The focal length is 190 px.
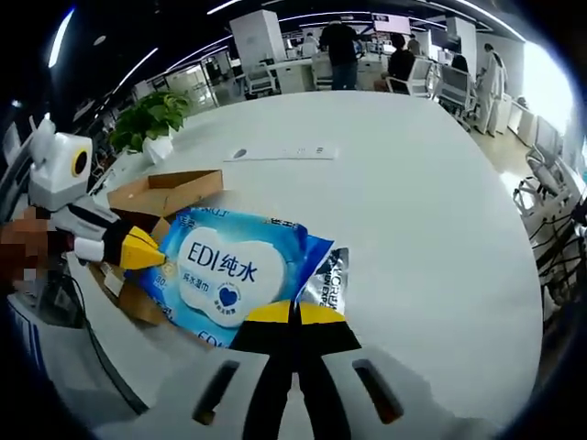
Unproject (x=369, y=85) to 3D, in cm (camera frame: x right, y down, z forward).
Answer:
(105.2, -184.0, 210.9)

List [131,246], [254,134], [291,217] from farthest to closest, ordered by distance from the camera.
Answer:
1. [254,134]
2. [291,217]
3. [131,246]

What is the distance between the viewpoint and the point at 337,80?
83.92 inches

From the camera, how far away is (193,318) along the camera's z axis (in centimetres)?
13.0

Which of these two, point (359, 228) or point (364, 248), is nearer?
point (364, 248)

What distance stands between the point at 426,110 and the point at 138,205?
933 mm

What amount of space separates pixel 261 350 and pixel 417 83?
102.61 inches

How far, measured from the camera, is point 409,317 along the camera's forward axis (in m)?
0.172

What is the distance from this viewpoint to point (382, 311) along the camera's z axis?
0.611 ft

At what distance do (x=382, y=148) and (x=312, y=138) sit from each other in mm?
176

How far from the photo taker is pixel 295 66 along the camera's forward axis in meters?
2.272

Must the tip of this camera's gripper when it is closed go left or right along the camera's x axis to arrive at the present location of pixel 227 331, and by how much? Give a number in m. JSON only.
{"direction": "left", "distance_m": 0.060}

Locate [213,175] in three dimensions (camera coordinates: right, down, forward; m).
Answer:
(-0.149, -0.076, 0.330)

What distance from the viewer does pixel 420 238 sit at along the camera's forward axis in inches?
9.16

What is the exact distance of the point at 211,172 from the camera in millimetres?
362

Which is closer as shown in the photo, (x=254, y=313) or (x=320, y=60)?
(x=254, y=313)

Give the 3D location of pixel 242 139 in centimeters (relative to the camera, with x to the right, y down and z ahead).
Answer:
(-15.8, -23.6, 54.6)

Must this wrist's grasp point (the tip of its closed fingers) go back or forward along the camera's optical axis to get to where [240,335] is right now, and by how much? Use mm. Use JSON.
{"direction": "back", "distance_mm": 56}

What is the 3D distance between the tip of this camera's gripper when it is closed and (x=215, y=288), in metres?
0.073

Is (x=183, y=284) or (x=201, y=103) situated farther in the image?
(x=201, y=103)

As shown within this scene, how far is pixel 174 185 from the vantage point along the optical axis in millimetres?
411

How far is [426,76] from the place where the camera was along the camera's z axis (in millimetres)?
1450

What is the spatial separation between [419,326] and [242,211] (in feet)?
1.065

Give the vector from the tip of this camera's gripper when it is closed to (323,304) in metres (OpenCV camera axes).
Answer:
(0.023, 0.047, 0.079)

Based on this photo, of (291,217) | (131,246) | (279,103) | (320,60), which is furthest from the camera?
(320,60)

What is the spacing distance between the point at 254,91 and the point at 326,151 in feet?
10.354

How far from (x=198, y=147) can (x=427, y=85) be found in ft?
8.542
